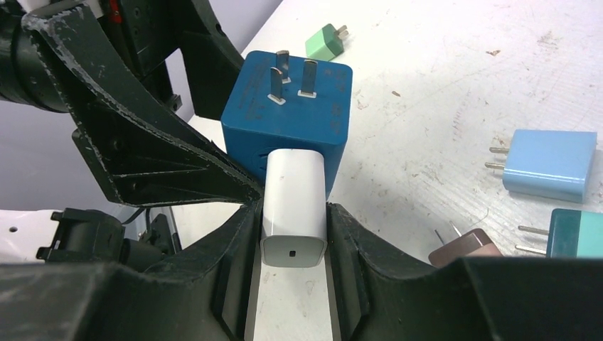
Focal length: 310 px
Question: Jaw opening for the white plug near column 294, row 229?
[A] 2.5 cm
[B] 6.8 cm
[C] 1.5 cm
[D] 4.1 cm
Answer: [A] 2.5 cm

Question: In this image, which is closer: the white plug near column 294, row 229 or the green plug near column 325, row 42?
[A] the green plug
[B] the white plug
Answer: [B] the white plug

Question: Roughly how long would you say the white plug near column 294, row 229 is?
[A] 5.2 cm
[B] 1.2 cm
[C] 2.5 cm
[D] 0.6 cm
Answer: [A] 5.2 cm

